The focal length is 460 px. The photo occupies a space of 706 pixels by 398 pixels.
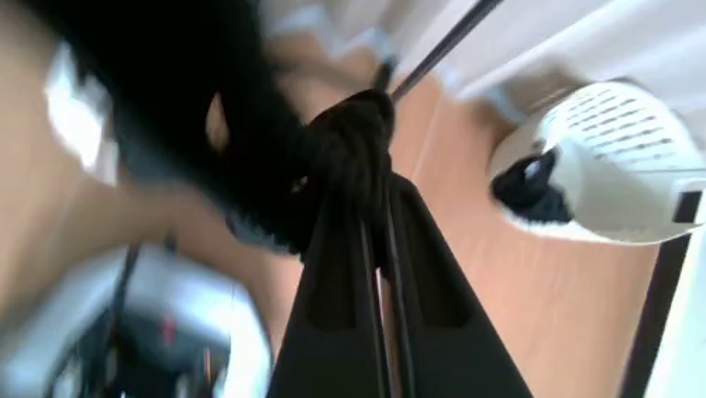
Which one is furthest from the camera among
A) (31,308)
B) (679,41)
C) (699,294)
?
(699,294)

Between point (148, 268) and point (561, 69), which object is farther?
point (561, 69)

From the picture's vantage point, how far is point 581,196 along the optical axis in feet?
4.613

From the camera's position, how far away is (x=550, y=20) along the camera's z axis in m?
0.917

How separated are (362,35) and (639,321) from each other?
3.954 feet

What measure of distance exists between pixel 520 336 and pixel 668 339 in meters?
0.432

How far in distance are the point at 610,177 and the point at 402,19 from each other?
76.7cm

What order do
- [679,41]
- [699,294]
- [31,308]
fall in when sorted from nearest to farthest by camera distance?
[679,41], [31,308], [699,294]

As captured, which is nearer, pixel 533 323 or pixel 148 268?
pixel 148 268

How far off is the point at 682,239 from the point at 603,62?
753mm

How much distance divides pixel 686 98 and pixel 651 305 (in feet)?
2.274

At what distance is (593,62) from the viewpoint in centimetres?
102.9

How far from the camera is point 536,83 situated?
1.227 meters

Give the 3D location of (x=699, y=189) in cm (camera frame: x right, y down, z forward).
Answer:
(84.8, -2.2, 114.3)

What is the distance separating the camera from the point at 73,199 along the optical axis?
3.665 feet

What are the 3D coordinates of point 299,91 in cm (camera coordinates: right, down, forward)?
(-15.0, -30.1, 128.5)

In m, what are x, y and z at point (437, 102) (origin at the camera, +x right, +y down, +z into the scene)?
(0.251, -0.286, 1.378)

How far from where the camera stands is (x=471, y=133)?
1388 mm

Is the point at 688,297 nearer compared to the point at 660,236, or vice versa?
the point at 660,236

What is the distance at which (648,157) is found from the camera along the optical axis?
123.5 centimetres

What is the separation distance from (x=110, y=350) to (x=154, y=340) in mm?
89

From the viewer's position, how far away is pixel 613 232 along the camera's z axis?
1207 millimetres

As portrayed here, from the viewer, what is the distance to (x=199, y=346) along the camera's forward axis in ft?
3.114
